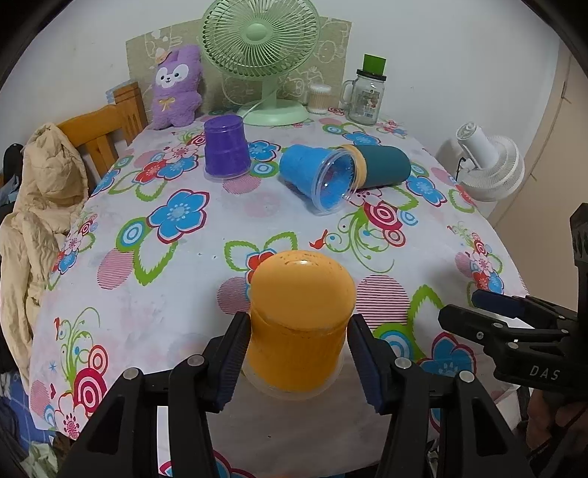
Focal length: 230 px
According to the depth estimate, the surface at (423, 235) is 26.4cm from the camera.
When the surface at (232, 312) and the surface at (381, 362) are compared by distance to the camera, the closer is the surface at (381, 362).
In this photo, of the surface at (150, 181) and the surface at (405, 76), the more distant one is the surface at (405, 76).
